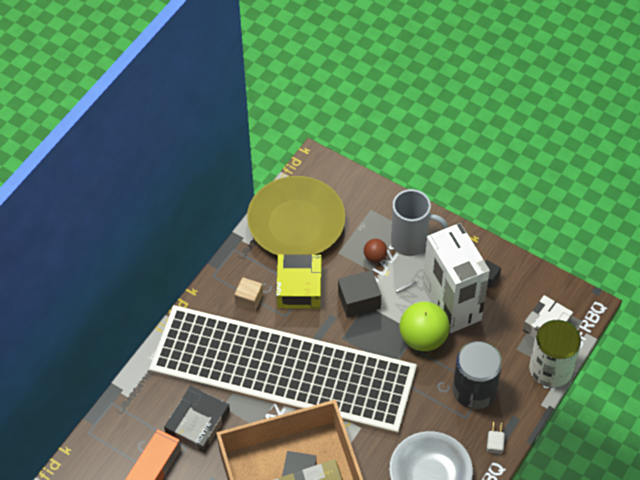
Prompt: Okay, the plate at (296, 216) versus the spot at (38, 185): which one's closer to the camera?
Response: That would be the spot at (38, 185).

Prompt: What's the distance from my viewpoint to the keyboard at (283, 368)? Round it.
Response: It's about 2.6m away.

Prompt: Is the spot at (466, 14) farther from the camera than the box at (299, 281), or is it the other way around?
Response: The spot at (466, 14).

Prompt: Could you work out the distance between the plate at (296, 216) and the block at (248, 294)? Round it.
Response: Around 0.2m, point to point.

Prompt: what depth is the block at (248, 294) at
Round it.
Response: It's 2.7m away.

